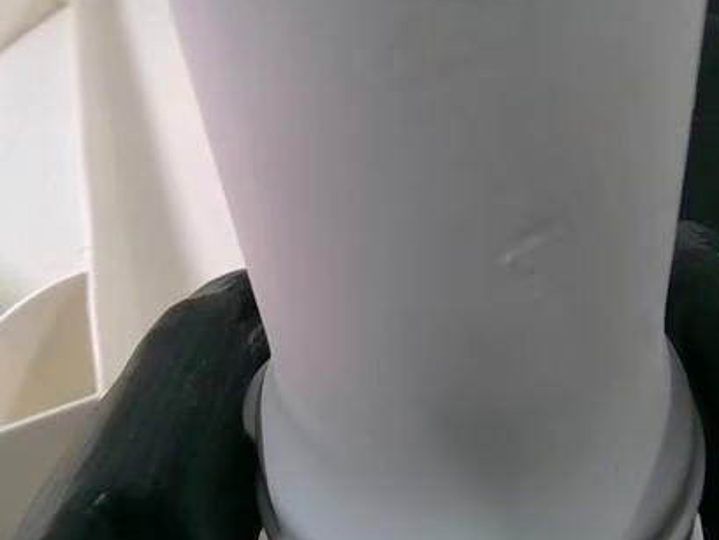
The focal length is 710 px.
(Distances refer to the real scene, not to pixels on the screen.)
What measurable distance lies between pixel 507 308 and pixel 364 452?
0.69 inches

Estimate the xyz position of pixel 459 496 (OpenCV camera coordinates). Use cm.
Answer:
(0.8, 1.8, 5.9)

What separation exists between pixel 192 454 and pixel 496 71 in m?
0.039

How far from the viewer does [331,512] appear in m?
0.064

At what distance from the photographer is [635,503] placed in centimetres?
6.2

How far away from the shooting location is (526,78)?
0.046 metres

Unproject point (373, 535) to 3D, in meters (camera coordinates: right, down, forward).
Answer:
(0.001, 0.022, 0.062)

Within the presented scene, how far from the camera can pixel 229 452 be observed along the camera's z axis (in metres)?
0.065

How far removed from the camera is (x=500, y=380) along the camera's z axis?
0.177 feet

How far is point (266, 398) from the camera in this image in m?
0.068

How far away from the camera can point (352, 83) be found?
47 millimetres

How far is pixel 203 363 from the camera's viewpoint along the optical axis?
6.8 centimetres

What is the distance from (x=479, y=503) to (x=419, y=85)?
0.034m

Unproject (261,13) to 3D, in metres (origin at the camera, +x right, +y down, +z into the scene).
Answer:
(-0.007, -0.017, 0.046)

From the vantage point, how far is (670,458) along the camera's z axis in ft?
0.207

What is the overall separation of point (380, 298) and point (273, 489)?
0.025 m
